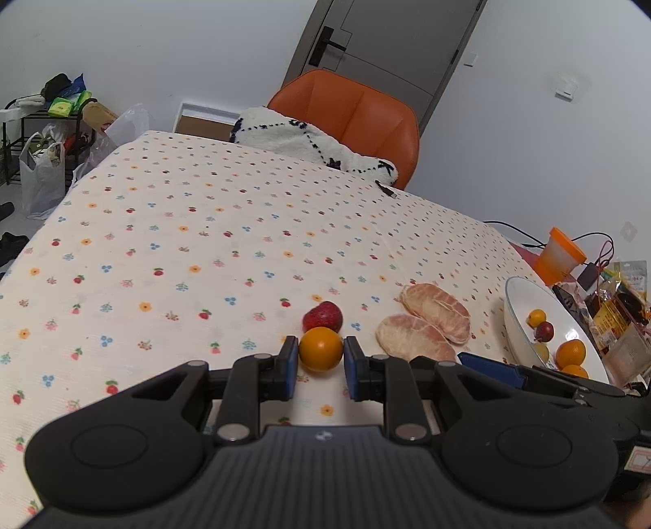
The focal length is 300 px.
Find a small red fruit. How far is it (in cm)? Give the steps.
Pixel: (323, 315)
Endpoints: (303, 316), (342, 317)
Span in pixels = sqrt((342 - 303)^2 + (317 - 316)^2) = 39 px
Physical span: about 2.4 cm
Distance = focal length * physical span / span in pixels = 300 * 2.4 / 39 = 18.5 cm
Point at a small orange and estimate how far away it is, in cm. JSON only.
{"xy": [320, 349], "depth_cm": 15.0}
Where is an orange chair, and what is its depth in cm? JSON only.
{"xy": [357, 110], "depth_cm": 85.5}
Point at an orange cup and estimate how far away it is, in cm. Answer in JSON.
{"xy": [558, 256], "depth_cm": 46.7}
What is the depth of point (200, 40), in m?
1.099
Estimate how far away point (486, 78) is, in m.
1.178
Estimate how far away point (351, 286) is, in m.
0.249
